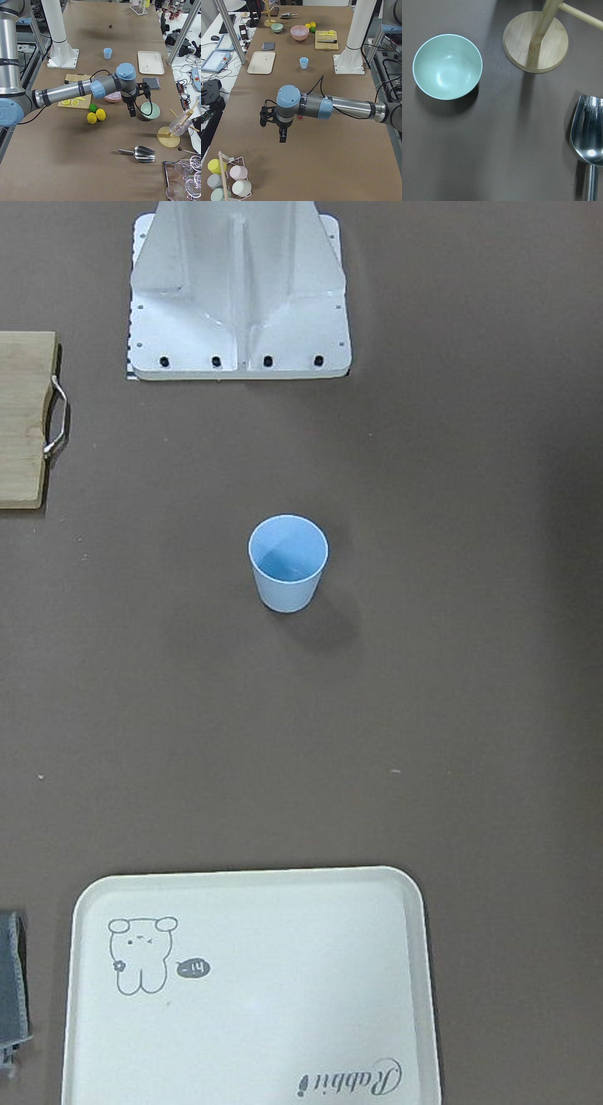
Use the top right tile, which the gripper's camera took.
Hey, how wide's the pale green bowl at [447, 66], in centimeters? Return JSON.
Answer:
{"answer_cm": 13.4}
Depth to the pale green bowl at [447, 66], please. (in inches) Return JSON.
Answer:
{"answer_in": 16.6}
